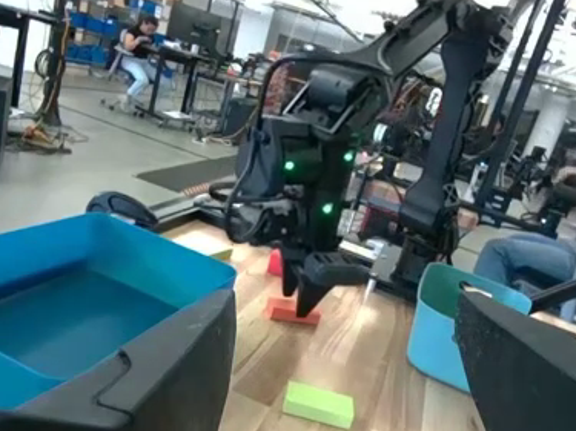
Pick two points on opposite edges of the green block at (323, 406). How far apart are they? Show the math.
Real size ~ 6.1 cm
Opposite edges: (286, 396), (354, 415)
Apparent size = sqrt((354 - 286)**2 + (415 - 396)**2) = 71 px
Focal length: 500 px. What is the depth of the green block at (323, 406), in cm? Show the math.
Depth = focal length * real size / apparent size = 500 * 6.1 / 71 = 43.0 cm
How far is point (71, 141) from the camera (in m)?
4.390
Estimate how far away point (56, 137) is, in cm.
415.5
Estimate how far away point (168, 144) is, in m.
5.173
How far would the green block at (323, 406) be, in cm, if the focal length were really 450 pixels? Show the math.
Depth = focal length * real size / apparent size = 450 * 6.1 / 71 = 38.7 cm
